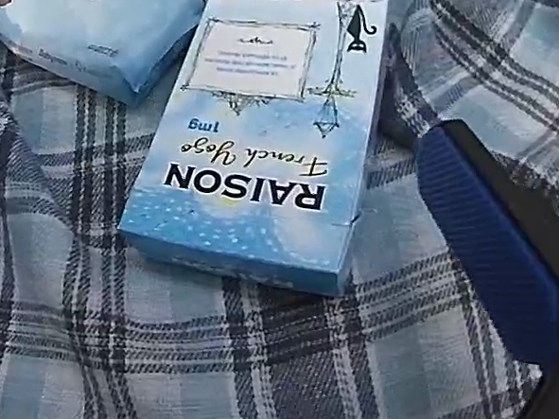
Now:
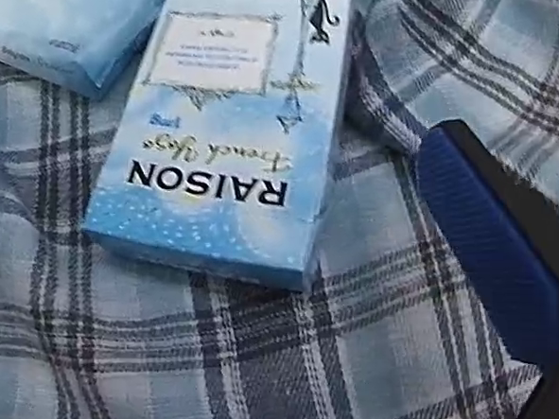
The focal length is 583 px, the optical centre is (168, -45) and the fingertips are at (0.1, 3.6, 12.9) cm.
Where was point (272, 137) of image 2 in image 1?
[309, 142]
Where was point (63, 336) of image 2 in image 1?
[95, 336]
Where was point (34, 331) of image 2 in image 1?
[65, 331]
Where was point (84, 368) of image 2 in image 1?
[115, 369]
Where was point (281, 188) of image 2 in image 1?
[317, 192]
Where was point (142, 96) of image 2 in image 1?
[181, 101]
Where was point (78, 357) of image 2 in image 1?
[109, 358]
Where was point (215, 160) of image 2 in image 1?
[252, 164]
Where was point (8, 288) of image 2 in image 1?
[40, 288]
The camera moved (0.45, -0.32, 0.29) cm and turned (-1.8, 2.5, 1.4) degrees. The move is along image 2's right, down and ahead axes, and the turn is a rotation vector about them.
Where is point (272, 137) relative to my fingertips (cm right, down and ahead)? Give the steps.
Match in image 1: (309, 142)
Lens distortion: too large to triangulate
Estimated depth: about 13.4 cm
Right of the camera: about 2.5 cm
Down from the camera: about 4.4 cm
Offset = (right, down, depth) - fingertips = (2.5, 4.4, 13.4) - (0.1, 3.6, 12.9) = (2.4, 0.8, 0.5) cm
Is that point where the fingertips would close? maybe
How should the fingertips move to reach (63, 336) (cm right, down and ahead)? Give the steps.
Match in image 1: (95, 336)
Lens distortion: too large to triangulate
Estimated depth: about 11.7 cm
Right of the camera: about -2.5 cm
Down from the camera: about 9.2 cm
Offset = (right, down, depth) - fingertips = (-2.5, 9.2, 11.7) - (0.1, 3.6, 12.9) = (-2.6, 5.6, -1.2) cm
Is that point where the fingertips would close? no
